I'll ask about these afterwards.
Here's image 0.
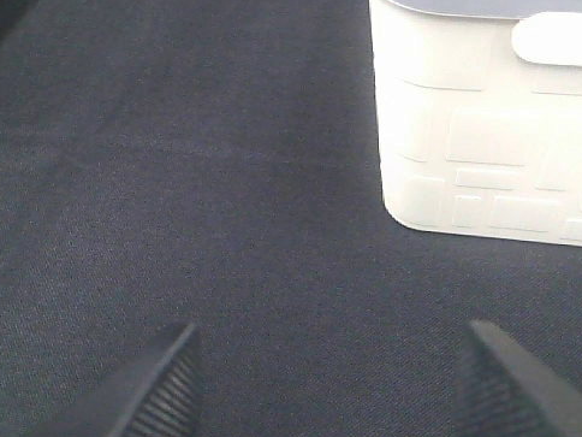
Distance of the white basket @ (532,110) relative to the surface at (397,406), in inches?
7.6
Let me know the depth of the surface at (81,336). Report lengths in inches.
16.4
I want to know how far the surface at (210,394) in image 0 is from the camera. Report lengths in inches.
15.1
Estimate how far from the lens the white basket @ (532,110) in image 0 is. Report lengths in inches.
13.3
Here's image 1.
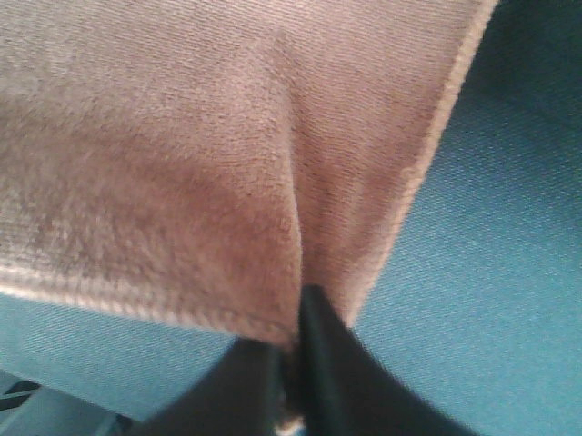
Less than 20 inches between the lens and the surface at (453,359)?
Yes
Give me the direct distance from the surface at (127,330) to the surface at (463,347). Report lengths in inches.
7.5
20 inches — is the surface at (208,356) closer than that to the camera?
Yes
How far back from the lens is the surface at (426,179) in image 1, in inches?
8.0
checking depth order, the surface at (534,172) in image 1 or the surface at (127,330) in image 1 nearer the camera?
surface at (534,172) in image 1
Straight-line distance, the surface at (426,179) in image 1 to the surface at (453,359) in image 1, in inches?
4.3
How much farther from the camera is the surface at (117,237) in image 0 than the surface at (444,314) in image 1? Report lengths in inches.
9.2
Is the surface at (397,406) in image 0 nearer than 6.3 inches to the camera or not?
No
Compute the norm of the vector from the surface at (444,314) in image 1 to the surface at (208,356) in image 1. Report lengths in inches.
5.4
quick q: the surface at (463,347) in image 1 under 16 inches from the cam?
Yes
